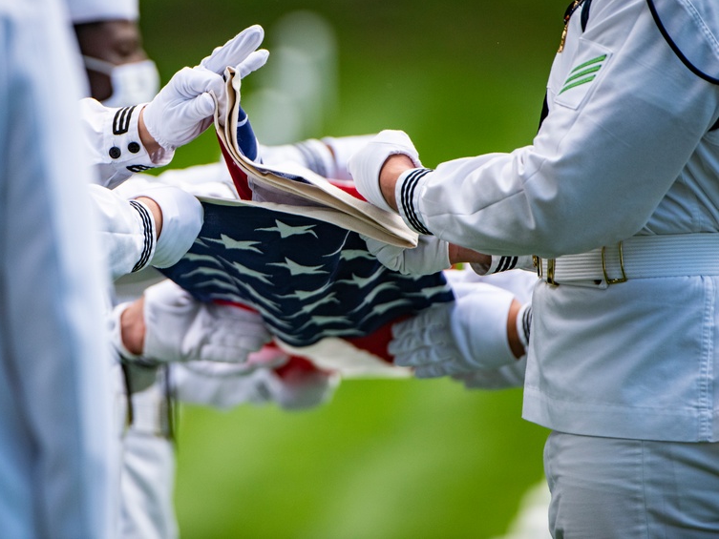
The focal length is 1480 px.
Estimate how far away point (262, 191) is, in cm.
212.1
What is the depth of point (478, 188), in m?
1.951
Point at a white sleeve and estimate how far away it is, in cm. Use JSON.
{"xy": [123, 231], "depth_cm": 200.4}
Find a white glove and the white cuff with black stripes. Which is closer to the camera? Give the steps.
White glove: pixel (198, 328), depth ~ 248.5 cm
White cuff with black stripes: pixel (145, 236), depth ~ 205.2 cm
Comparison: 205.2 < 248.5
Closer: white cuff with black stripes
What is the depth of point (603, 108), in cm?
184.0
